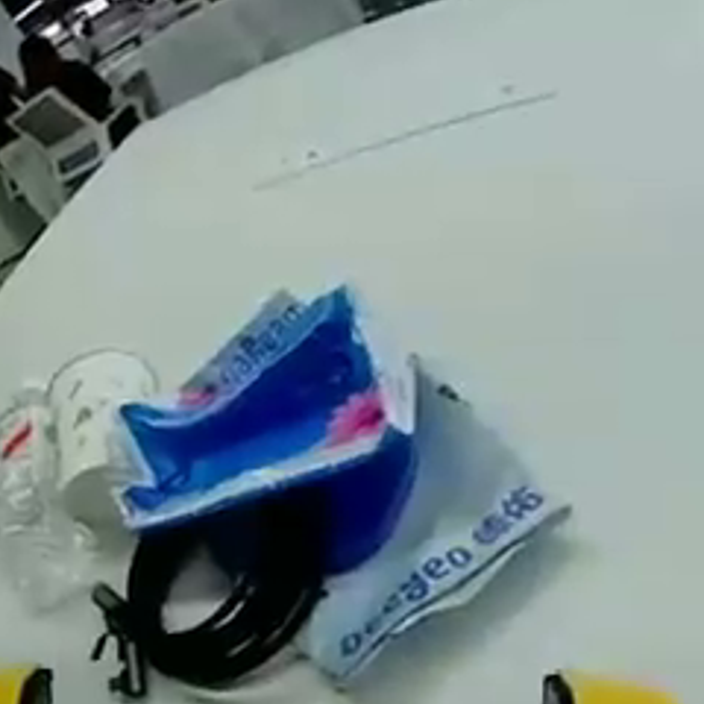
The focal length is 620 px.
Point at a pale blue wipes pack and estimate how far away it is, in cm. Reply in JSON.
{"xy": [479, 503], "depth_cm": 22.3}
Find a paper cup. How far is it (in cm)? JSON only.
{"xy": [101, 382], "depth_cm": 32.2}
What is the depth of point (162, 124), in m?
1.055
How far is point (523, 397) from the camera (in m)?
0.259
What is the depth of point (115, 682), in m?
0.247
